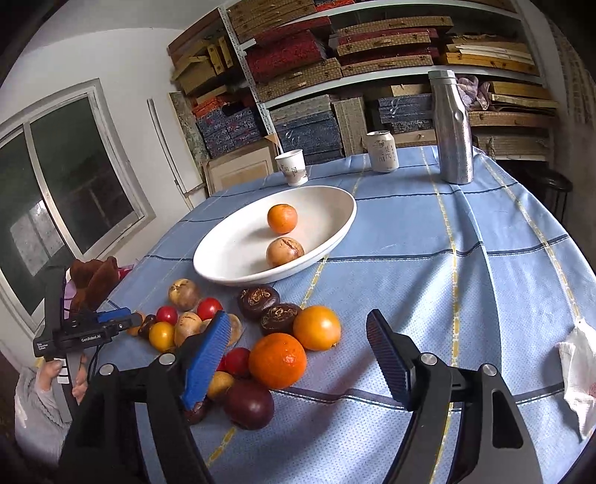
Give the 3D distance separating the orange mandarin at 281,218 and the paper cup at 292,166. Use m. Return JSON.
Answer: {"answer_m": 0.255}
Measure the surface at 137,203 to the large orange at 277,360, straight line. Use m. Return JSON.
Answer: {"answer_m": 1.593}
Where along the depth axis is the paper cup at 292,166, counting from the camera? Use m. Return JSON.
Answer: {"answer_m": 0.537}
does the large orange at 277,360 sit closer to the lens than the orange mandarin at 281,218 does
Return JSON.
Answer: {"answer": true}
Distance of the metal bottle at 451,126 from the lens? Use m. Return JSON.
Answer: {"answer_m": 0.282}
